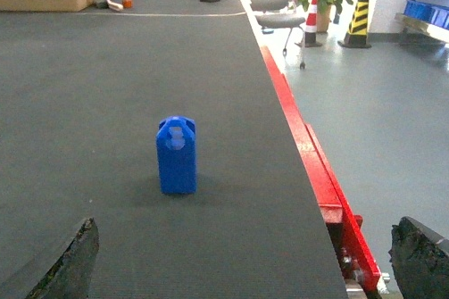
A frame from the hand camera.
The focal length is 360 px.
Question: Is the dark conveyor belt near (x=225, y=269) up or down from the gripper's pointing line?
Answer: down

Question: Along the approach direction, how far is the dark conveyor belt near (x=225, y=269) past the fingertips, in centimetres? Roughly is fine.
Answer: 18

